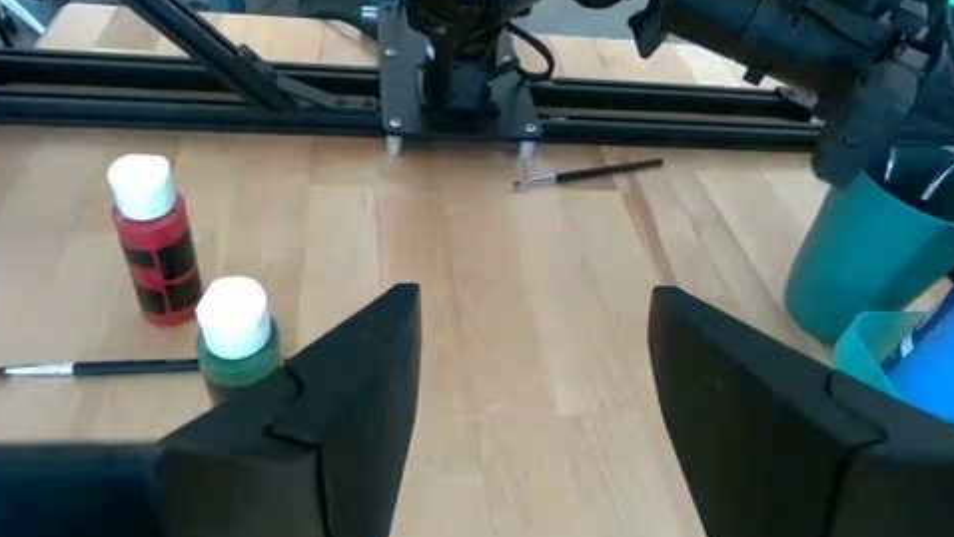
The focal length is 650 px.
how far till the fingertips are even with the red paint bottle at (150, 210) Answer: 19.2 centimeters from the fingertips.
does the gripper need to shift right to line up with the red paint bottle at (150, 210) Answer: no
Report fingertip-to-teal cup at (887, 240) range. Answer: Around 32.4 centimeters, I'd say.
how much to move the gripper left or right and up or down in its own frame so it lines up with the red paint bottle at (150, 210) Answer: The gripper should go 17.0 centimeters to the left and 5.6 centimeters down.
